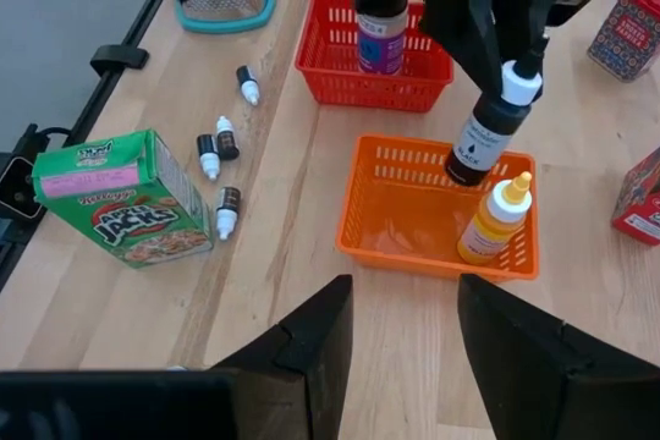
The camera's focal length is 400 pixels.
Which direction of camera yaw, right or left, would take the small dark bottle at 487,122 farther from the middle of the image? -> Left.
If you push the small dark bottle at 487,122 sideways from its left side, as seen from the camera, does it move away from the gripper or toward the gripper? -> Away from the gripper.
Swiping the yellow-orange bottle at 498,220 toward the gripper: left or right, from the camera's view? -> Left.
